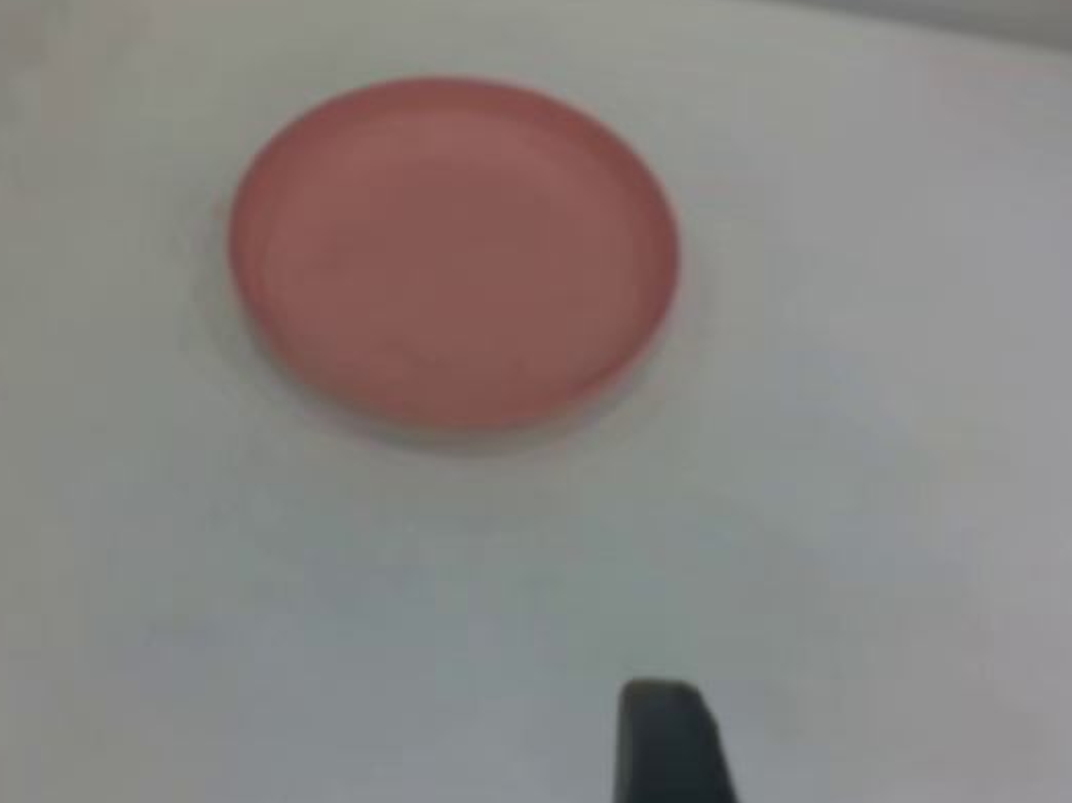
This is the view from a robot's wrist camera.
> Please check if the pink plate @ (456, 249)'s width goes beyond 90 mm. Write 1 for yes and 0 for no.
1
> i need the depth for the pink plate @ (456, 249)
0.564 m
